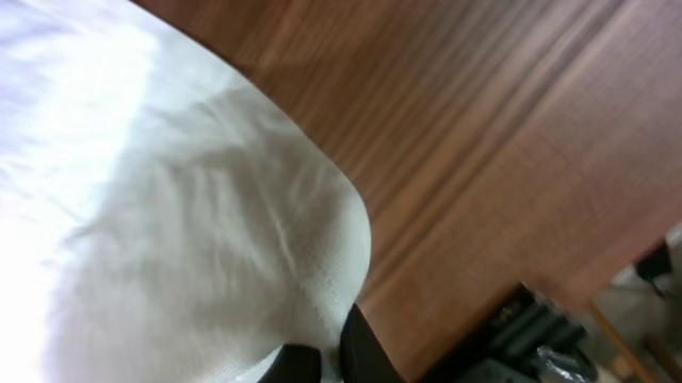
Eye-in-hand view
Operator: Give me the depth of the spot at pixel [473, 294]. Answer in cm.
Robot: 25.0 cm, roughly.
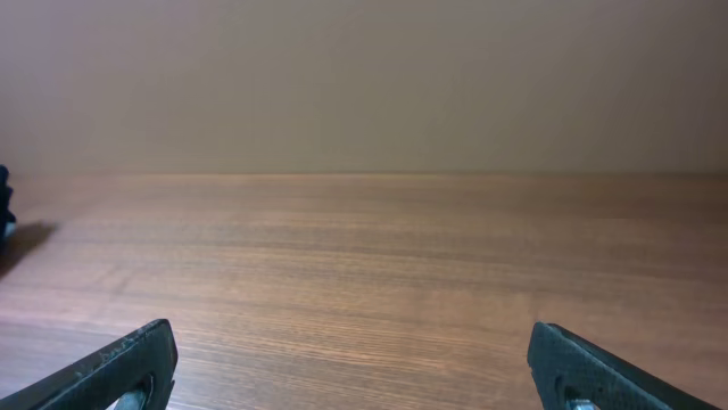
Operator: Give me the depth of the spot at pixel [579, 262]. Answer in cm.
Robot: 38.8 cm, roughly.
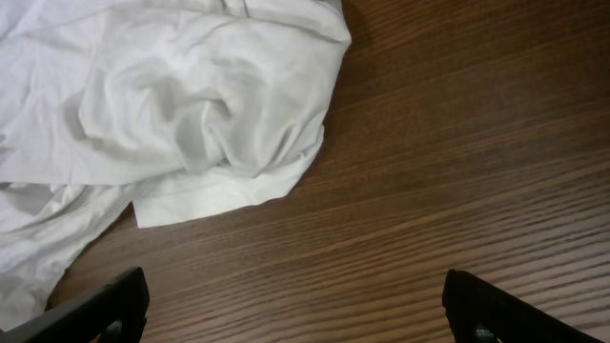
Operator: Give me the depth of the spot at pixel [522, 20]. Answer in cm.
Robot: 20.1 cm, roughly.
